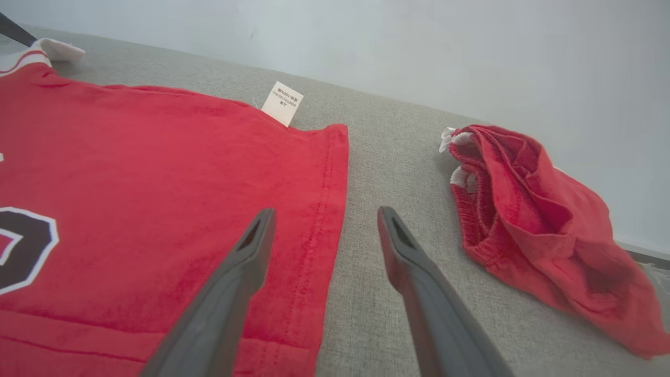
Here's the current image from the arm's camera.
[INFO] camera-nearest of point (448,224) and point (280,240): Point (280,240)
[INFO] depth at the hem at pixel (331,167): 20 centimeters
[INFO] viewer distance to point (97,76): 23 centimeters
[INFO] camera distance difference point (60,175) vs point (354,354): 3 centimeters
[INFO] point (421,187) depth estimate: 21 centimeters
